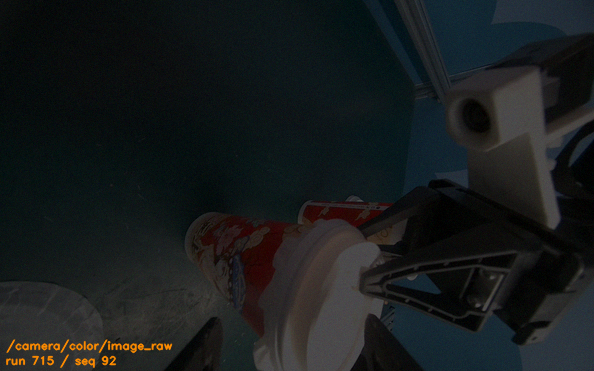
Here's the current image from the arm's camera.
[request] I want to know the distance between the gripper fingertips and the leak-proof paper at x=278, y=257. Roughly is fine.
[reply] roughly 3 cm
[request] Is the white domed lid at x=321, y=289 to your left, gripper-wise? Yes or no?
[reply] no
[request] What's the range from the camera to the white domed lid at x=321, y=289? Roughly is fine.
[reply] roughly 10 cm
